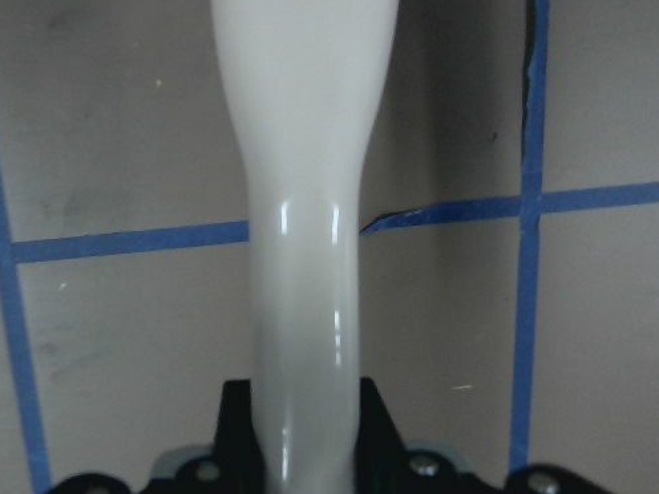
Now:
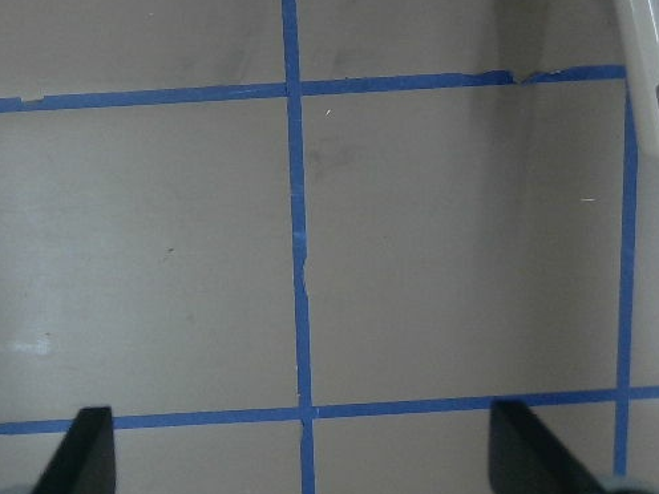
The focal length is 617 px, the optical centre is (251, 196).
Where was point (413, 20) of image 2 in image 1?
[187, 141]
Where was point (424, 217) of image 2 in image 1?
hidden
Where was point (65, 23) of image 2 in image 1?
out of view
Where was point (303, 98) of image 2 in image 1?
[19, 267]
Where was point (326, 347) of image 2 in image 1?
out of view
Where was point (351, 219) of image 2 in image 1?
[117, 431]
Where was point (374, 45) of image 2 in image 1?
[126, 182]
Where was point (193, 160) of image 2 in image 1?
out of view
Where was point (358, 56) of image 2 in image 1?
[102, 199]
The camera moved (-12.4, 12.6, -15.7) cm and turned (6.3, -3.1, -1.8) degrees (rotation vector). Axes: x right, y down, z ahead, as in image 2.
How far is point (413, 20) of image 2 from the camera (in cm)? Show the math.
Same point in image 1: (187, 141)
Lens distortion: small
Without the rotation = (187, 141) rotated by (-6.3, 3.1, 1.8) degrees = (221, 208)
Disparity in x = 221 - 413 = -192 px
Pixels from centre = 221 - 251 = -30 px
Depth = (focal length × move right - pixels from centre × move ahead) / disparity = (617 × (-12.4) - (-30) × (-15.7)) / (-192) = (-7650.8 - 471) / (-192) = -8121.8 / (-192) = 42.3 cm
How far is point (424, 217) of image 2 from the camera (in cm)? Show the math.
Same point in image 1: hidden, so can't triangulate
Estimated depth ≈ 44.3 cm
